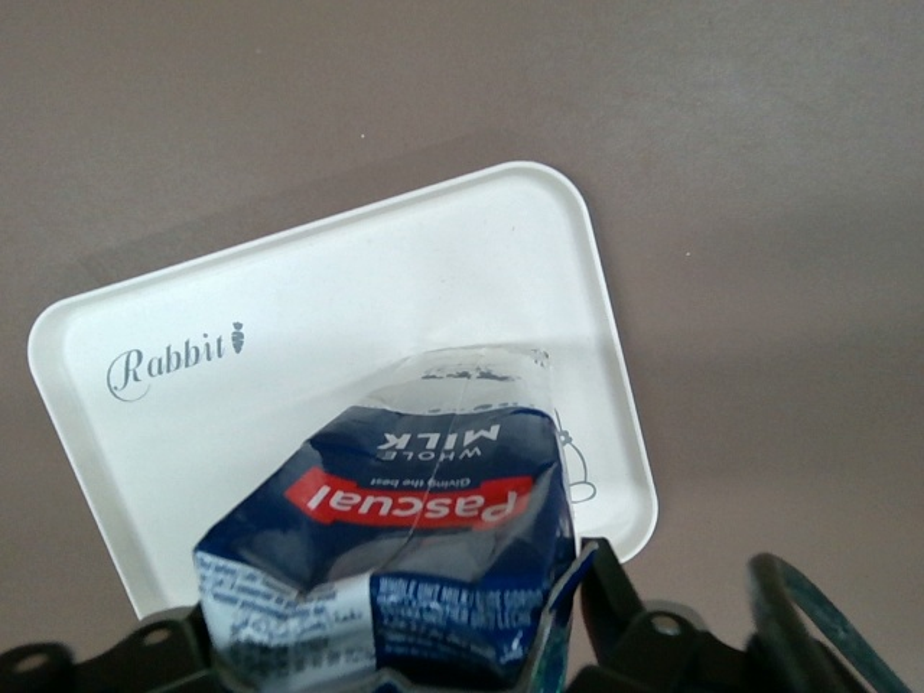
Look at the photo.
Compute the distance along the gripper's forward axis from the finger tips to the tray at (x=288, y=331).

Approximately 13.2 cm.

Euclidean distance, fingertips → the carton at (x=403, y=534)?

I estimate 6.2 cm.

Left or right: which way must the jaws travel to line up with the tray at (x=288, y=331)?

Going by the photo, left.

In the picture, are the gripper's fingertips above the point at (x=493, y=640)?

Yes.

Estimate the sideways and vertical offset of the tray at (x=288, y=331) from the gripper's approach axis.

Move the gripper 7.9 cm left and 5.4 cm up.

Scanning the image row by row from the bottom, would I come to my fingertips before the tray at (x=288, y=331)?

Yes.

